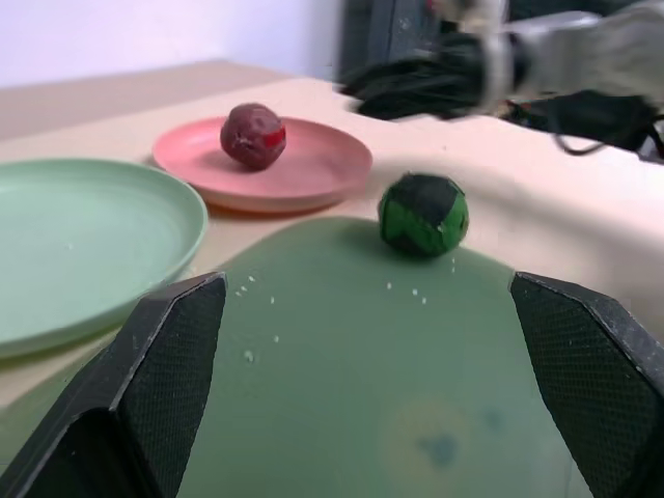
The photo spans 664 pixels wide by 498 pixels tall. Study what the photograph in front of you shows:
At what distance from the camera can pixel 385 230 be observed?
0.875ft

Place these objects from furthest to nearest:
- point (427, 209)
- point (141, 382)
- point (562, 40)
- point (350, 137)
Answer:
point (350, 137)
point (562, 40)
point (427, 209)
point (141, 382)

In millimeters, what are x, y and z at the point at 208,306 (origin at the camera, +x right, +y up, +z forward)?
(-26, -12, 87)

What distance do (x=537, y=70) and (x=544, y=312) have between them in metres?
0.287

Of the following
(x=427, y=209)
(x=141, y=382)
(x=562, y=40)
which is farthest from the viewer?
(x=562, y=40)

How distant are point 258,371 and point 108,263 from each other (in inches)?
4.84

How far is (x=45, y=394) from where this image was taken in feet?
0.552

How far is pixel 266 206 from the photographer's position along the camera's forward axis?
30.0cm

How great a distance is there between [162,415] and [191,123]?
38.2 centimetres

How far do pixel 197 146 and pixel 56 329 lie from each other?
256 mm

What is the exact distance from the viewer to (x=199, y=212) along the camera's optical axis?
266 mm

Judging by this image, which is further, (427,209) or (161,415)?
(427,209)

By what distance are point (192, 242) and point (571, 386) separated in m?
0.219

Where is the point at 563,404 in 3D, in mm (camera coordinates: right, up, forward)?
(45, -30, 79)

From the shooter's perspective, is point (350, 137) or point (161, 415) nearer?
point (161, 415)

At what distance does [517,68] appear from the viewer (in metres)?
0.304

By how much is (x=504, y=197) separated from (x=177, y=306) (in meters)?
0.369

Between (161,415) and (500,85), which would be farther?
(500,85)

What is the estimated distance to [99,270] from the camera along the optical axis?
23.5 cm

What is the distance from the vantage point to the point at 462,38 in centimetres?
30.4

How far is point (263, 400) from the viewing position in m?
0.175

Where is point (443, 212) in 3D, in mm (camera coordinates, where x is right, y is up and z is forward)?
(67, 23, 245)

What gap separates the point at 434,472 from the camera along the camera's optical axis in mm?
155
